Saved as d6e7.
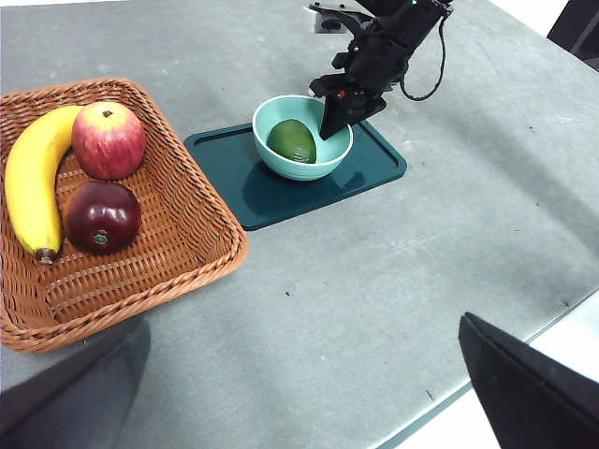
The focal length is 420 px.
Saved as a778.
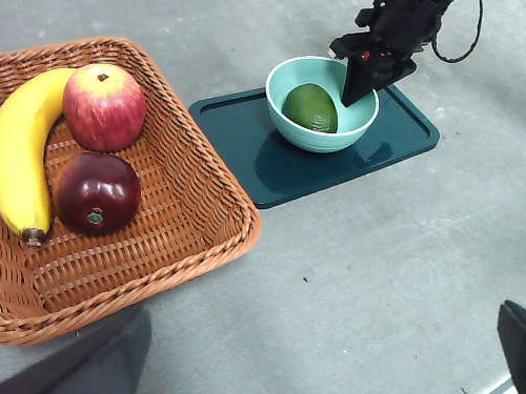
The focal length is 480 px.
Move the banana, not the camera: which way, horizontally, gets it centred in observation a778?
Right.
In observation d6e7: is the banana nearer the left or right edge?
Left.
